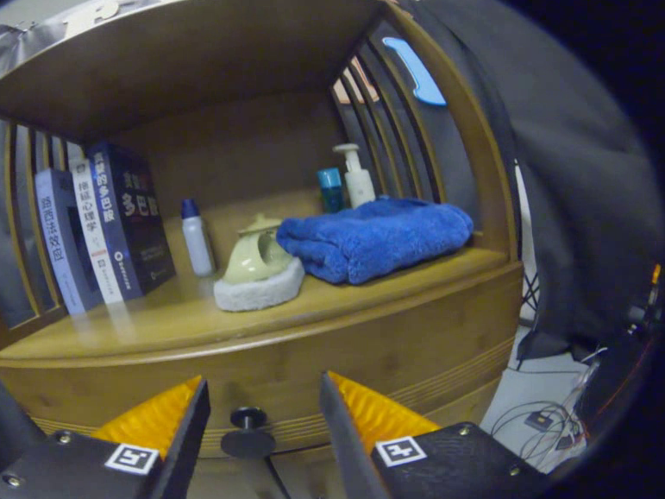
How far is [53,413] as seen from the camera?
0.388 feet

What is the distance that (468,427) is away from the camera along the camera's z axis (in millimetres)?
72

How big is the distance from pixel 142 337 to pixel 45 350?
0.122 m

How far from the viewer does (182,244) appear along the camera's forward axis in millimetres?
474

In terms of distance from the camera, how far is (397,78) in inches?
12.16

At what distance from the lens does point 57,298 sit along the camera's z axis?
0.811 feet

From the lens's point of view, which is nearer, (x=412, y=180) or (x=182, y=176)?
(x=412, y=180)

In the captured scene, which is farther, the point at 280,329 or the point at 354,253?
the point at 354,253

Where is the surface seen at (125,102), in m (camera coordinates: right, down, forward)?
(-0.323, -0.307, 0.322)

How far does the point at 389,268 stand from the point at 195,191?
0.412 metres

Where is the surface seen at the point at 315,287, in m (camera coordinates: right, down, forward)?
(-0.014, 0.038, 0.245)

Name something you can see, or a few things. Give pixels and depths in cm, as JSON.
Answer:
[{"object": "cabinet", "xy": [473, 159], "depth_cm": 24.7}, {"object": "dark round drawer knob", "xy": [248, 432], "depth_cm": 14.2}, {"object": "blue cap", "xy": [189, 208], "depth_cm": 39.4}, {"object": "folded blue towel", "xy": [375, 236], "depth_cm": 22.4}, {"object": "teal container", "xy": [331, 188], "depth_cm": 45.5}, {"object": "countertop", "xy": [153, 317], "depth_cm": 22.0}]

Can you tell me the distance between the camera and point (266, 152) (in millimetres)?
503

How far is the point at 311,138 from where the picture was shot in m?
0.524

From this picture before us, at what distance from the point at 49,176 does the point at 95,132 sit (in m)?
0.198

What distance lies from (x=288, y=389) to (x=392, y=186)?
14.39 inches

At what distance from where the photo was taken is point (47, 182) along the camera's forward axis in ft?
0.779

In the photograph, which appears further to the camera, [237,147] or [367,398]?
[237,147]
